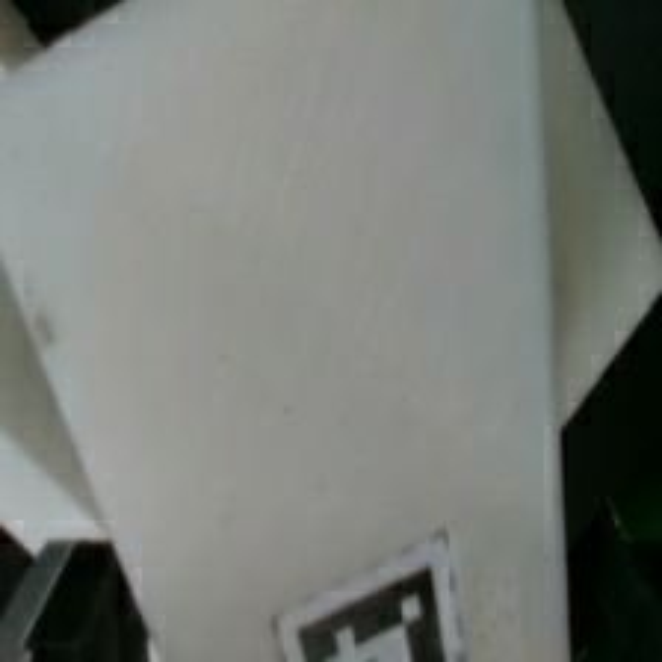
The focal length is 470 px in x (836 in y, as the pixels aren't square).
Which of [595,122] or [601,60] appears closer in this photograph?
[595,122]

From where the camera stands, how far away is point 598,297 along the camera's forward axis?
0.303 ft

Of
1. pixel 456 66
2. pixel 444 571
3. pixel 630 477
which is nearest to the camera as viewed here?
pixel 456 66

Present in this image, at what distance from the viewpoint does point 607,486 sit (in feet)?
0.911

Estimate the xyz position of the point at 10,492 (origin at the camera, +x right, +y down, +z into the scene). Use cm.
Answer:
(-6.6, 1.9, 9.4)

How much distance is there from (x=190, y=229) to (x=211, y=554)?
2.7 centimetres

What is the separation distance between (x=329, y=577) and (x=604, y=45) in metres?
0.213

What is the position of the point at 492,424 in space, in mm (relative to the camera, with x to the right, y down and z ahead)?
(20, 7, 60)

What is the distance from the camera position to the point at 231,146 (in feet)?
0.145

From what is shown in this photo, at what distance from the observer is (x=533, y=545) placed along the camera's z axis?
0.216ft

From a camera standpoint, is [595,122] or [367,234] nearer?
[367,234]

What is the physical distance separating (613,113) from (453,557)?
0.679ft

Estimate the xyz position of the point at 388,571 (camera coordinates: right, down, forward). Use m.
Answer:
(0.007, 0.019, 0.066)

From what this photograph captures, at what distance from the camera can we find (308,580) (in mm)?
65

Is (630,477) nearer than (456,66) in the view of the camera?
No

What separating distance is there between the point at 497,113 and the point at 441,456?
0.028 metres

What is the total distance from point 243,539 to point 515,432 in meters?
0.037

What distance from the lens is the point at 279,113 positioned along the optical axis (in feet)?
0.136

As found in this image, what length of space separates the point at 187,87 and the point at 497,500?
0.049 metres

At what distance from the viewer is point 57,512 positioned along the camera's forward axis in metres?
0.097

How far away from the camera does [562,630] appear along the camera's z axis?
0.072 metres

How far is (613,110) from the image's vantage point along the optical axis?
0.724 feet

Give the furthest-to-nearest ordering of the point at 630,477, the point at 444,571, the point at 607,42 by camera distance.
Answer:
1. the point at 630,477
2. the point at 607,42
3. the point at 444,571
